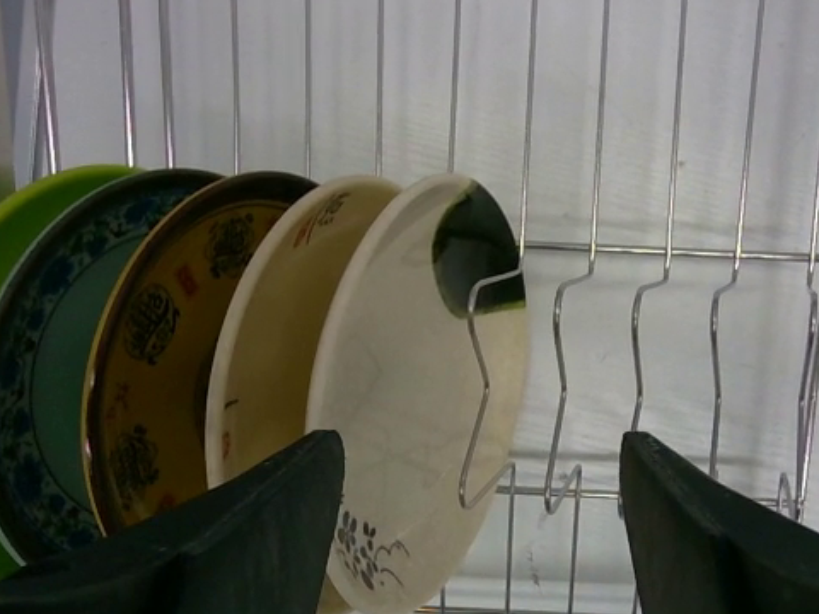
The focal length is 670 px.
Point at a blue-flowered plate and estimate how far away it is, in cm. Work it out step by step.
Pixel: (46, 311)
Endpoints: (3, 544), (125, 178)
Apparent span = sqrt((125 - 3)^2 + (544 - 178)^2) = 386 px
True span ≈ 10.1 cm
Distance from the camera = focal length * true span / apparent span = 670 * 10.1 / 386 = 17.5 cm
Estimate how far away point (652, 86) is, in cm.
28.0
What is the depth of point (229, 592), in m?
0.090
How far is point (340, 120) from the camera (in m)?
0.285
